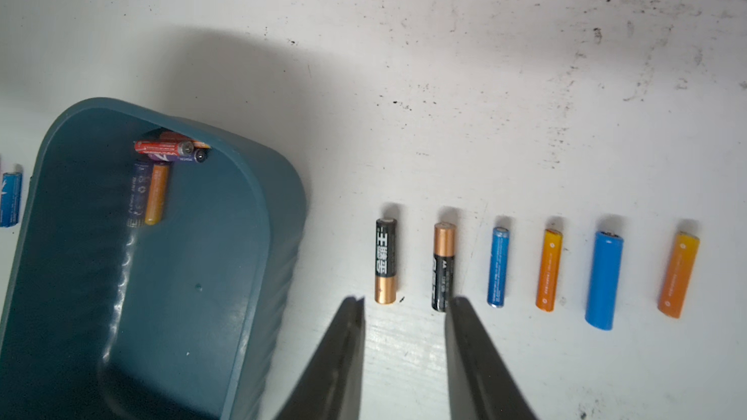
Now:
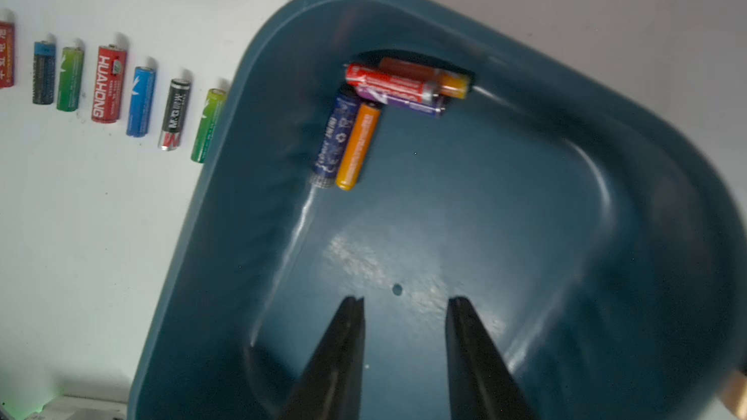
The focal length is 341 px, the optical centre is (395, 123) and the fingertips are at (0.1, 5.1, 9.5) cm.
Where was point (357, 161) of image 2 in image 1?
[156, 203]
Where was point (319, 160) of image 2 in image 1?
[130, 208]
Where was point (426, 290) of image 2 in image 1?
[212, 284]
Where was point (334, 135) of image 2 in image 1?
[136, 188]
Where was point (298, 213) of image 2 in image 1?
[125, 251]
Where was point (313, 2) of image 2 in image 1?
[72, 112]
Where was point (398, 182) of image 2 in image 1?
[187, 211]
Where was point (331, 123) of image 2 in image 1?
[133, 181]
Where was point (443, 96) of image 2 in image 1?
[198, 148]
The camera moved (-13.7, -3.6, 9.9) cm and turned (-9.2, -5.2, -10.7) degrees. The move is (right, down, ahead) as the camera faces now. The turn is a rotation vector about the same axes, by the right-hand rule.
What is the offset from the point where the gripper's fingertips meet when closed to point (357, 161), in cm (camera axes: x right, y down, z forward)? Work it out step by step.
In image 1: (156, 203)
Lens distortion: small
Without the rotation = (156, 203) rotated by (9.2, 5.2, 10.7) degrees = (197, 105)
Shift in x = 197 − 357 = -160 px
Pixels from centre = 197 − 395 = -198 px
Depth = (focal length × move right − pixels from centre × move ahead) / shift = (341 × (-13.7) − (-198) × 9.9) / (-160) = (-4671.7 − (-1960.2)) / (-160) = -2711.5 / (-160) = 16.9 cm
Right of the camera = (x − centre x) × depth / focal length = (357 − 395) × 16.9 / 341 = -1.9 cm
Down from the camera = (y − centre y) × depth / focal length = (161 − 123) × 16.9 / 341 = 1.9 cm
Offset = (right, down, depth) − fingertips = (-1.9, 1.9, 16.9) − (0.1, 5.1, 9.5) = (-2.0, -3.2, 7.4) cm
Between the fingers? no
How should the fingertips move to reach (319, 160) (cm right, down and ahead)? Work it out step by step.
In image 1: (130, 208)
Lens distortion: small
Without the rotation = (130, 208) rotated by (9.2, 5.2, 10.7) degrees = (175, 105)
Shift in x = 175 − 319 = -144 px
Pixels from centre = 175 − 395 = -220 px
Depth = (focal length × move right − pixels from centre × move ahead) / shift = (341 × (-13.7) − (-220) × 9.9) / (-144) = (-4671.7 − (-2178)) / (-144) = -2493.7 / (-144) = 17.3 cm
Right of the camera = (x − centre x) × depth / focal length = (319 − 395) × 17.3 / 341 = -3.9 cm
Down from the camera = (y − centre y) × depth / focal length = (160 − 123) × 17.3 / 341 = 1.9 cm
Offset = (right, down, depth) − fingertips = (-3.9, 1.9, 17.3) − (0.1, 5.1, 9.5) = (-4.0, -3.2, 7.8) cm
Between the fingers? no
